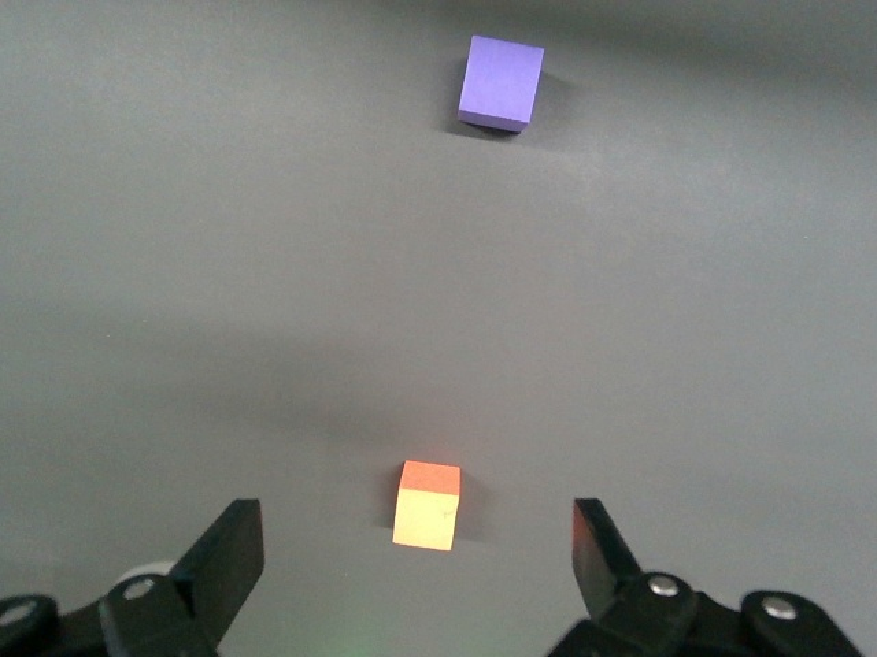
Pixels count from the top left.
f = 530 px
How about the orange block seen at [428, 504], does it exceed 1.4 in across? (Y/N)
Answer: Y
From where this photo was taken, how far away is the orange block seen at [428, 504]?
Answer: 21 in
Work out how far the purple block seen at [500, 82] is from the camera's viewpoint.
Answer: 17 in
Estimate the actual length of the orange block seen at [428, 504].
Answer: 3 in
